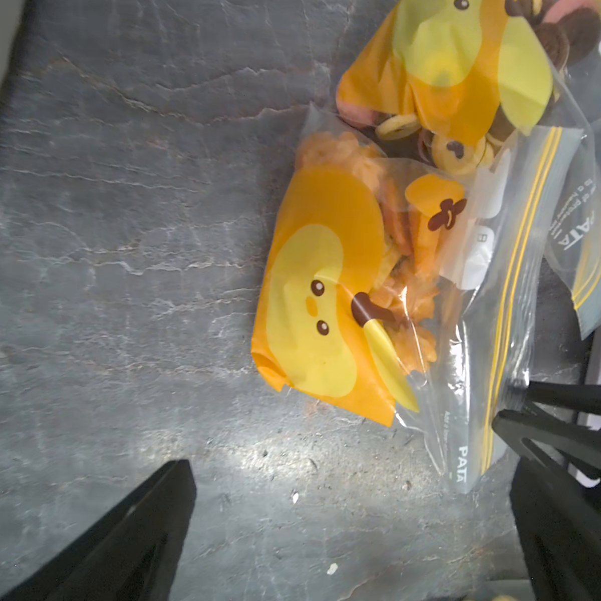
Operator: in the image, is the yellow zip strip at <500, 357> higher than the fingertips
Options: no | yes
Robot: yes
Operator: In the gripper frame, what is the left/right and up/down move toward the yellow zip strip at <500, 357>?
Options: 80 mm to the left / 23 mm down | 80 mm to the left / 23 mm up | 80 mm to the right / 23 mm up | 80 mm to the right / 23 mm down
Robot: 80 mm to the right / 23 mm down
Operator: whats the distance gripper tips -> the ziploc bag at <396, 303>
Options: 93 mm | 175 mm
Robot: 93 mm
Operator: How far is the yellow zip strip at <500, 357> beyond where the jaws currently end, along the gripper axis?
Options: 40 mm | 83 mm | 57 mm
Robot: 83 mm
